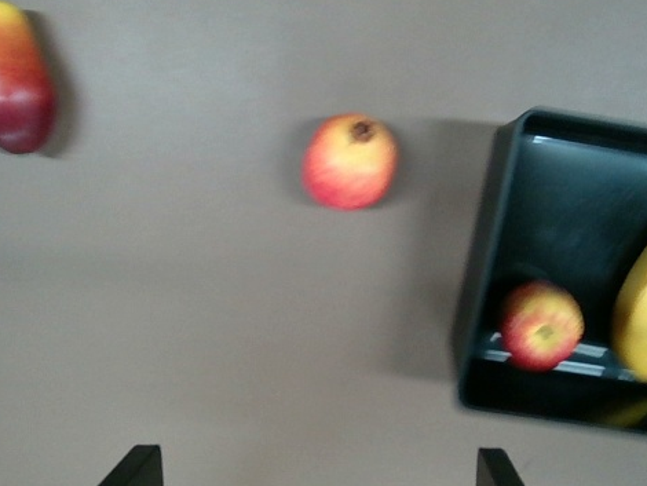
Pixel column 146, row 470 has a depth from the camera of 13.9 centimeters.
The camera is separated from pixel column 161, row 164 by 50.5 centimeters.
Going straight from pixel column 161, row 164 to pixel column 639, row 229 covers 44.8 centimeters.
Of the pair pixel column 399, row 57 and pixel column 76, row 383, the one farther out is pixel column 76, row 383.
The z-distance from the camera to pixel column 639, row 229 is 48.2 centimeters.
